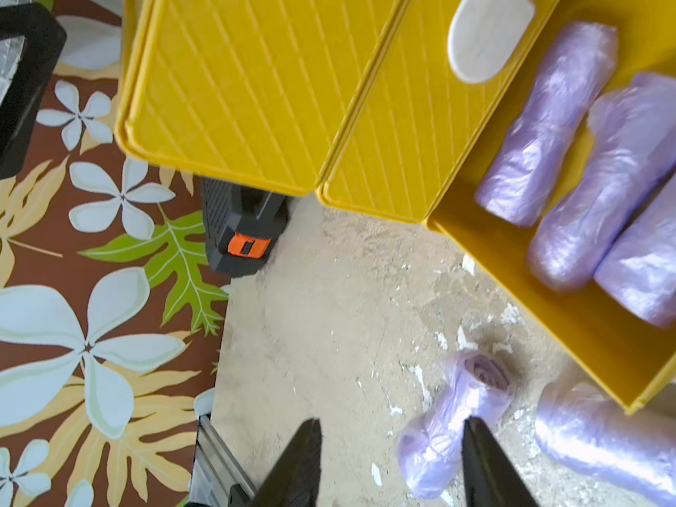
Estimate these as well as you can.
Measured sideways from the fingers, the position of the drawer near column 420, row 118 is 0.014 m to the right.
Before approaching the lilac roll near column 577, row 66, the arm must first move 0.101 m to the right and 0.076 m up.
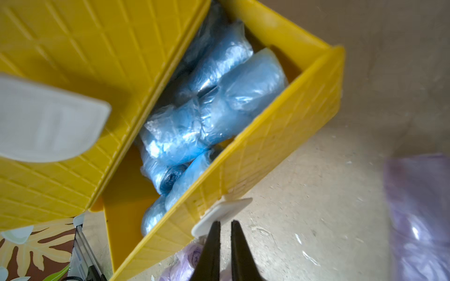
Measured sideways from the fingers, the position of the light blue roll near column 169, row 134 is 0.038 m to the left.
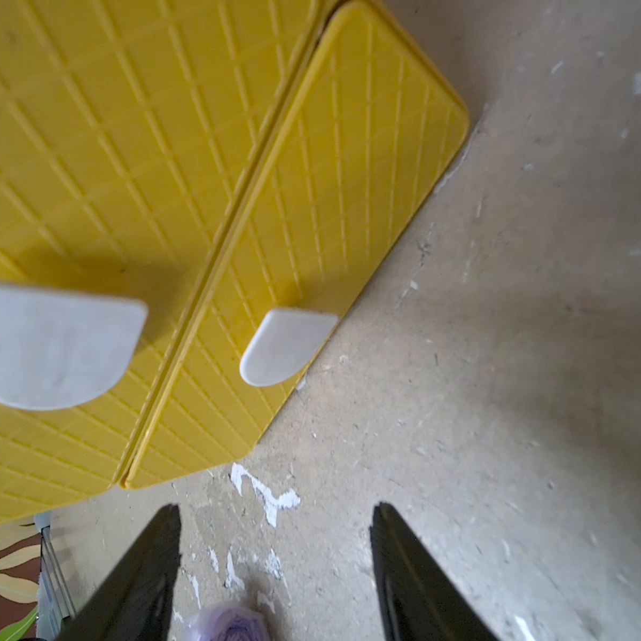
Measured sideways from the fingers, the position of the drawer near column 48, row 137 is 0.041 m to the left.
